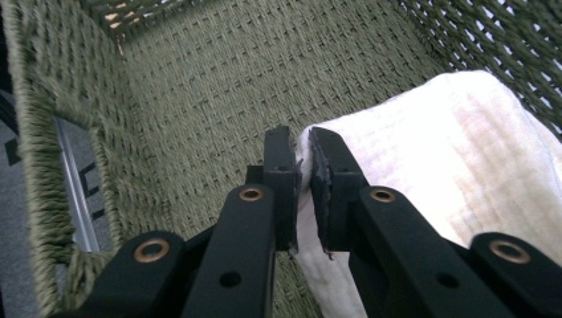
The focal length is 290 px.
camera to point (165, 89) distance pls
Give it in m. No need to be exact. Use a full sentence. Along the camera's viewing axis, point (165, 89) is 0.26 m out.
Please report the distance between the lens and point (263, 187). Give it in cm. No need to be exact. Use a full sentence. The camera is separated from point (263, 187) by 8 cm.
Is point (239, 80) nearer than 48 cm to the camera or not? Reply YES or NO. YES
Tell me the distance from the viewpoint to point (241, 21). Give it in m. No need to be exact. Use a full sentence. From the viewpoint of this photo, point (241, 21) is 0.27 m away.
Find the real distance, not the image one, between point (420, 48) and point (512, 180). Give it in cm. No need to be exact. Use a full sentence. In the real scene, point (420, 48) and point (512, 180) are separated by 16 cm, point to point.
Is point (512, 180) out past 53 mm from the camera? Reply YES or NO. YES
